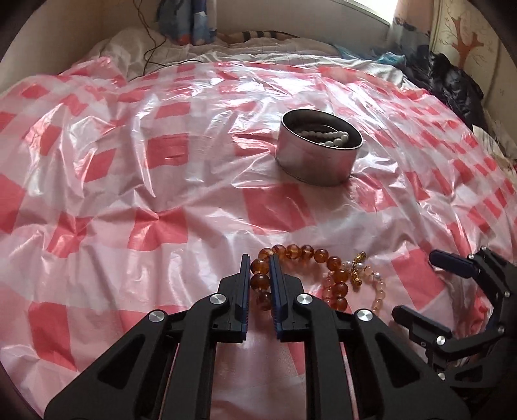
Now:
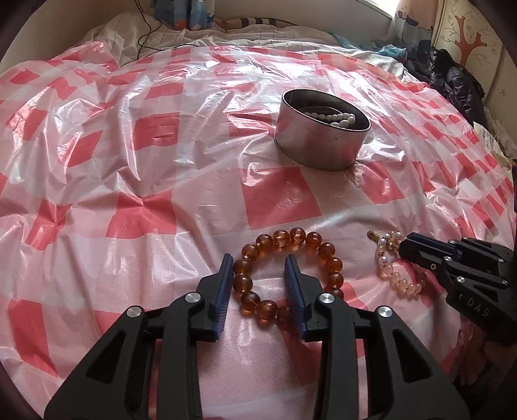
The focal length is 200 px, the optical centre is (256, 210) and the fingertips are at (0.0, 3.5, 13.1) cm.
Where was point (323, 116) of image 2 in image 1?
[320, 134]
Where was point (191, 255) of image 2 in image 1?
[203, 264]
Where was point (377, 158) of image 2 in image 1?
[371, 171]
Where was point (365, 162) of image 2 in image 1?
[360, 175]
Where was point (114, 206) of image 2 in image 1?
[132, 220]
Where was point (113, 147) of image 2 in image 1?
[128, 165]
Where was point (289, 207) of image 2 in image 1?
[289, 221]
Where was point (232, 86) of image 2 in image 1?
[236, 105]
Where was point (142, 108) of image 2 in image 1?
[152, 128]
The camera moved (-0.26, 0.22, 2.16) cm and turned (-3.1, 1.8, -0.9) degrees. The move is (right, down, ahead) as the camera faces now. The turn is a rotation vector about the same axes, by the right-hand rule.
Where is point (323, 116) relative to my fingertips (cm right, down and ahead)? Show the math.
Same point in image 1: (320, 134)
Lens distortion: too large to triangulate
Estimated depth ≈ 19.9 cm
Right of the camera ≈ 7.6 cm
Down from the camera ≈ -10.7 cm
Offset = (right, down, depth) − fingertips = (7.6, -10.7, 19.9) − (0.0, 3.5, 13.1) = (7.6, -14.2, 6.8) cm
Between the fingers? no
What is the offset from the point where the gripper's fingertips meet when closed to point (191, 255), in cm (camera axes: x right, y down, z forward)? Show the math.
Same point in image 1: (203, 264)
Lens distortion: small
Corrected for the turn = (203, 264) rotated by (3.1, -1.8, 0.9) degrees = (196, 252)
Disparity in x = 196 − 191 = 5 px, too small to triangulate
Estimated depth ≈ 11.5 cm
Right of the camera ≈ -4.0 cm
Down from the camera ≈ 2.7 cm
Offset = (right, down, depth) − fingertips = (-4.0, 2.7, 11.5) − (0.0, 3.5, 13.1) = (-4.0, -0.8, -1.6) cm
Between the fingers? maybe
